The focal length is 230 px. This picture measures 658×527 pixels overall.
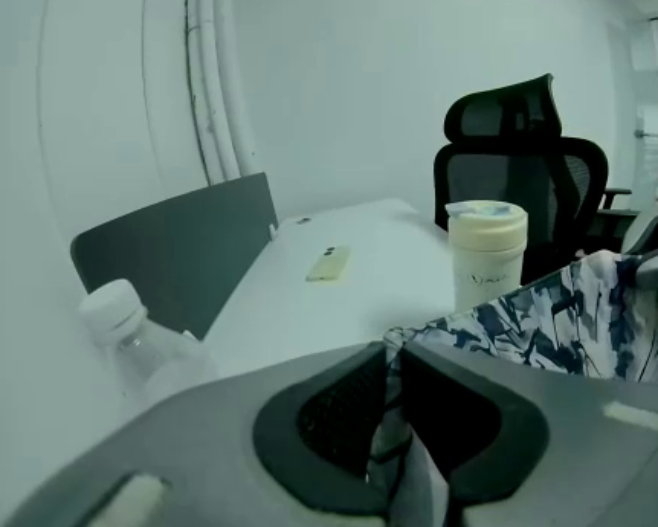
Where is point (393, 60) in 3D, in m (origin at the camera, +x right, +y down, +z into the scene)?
(0.247, -0.933, 0.792)

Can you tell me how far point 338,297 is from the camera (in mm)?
456

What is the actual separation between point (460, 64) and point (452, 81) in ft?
0.37

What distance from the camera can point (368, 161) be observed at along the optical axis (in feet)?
3.30

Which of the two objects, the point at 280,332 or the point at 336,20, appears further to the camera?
the point at 336,20

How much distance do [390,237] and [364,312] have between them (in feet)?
1.08

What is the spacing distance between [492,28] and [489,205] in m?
1.45

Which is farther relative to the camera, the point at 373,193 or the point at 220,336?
the point at 373,193

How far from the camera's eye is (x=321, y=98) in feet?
2.86

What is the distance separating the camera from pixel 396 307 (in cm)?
38.2

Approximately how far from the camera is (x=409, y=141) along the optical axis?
3.160 ft

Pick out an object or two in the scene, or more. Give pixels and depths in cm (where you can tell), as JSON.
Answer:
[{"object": "black office chair", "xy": [515, 151], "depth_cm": 38.5}, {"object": "clear bottle", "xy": [125, 326]}]

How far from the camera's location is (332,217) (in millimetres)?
993

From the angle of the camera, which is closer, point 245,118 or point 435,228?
point 435,228

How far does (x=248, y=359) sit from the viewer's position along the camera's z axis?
14.24 inches

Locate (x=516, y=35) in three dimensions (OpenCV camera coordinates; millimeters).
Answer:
(997, -1309, 642)

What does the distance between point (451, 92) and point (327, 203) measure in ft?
2.80

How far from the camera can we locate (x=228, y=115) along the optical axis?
2.461 ft
